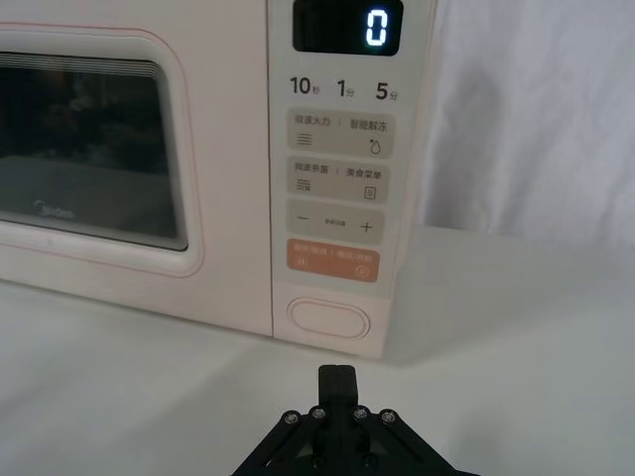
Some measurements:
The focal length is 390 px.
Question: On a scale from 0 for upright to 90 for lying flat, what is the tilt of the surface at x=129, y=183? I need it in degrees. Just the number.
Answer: 0

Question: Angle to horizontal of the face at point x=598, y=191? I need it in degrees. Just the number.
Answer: 88

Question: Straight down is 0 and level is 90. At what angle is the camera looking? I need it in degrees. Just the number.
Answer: 61

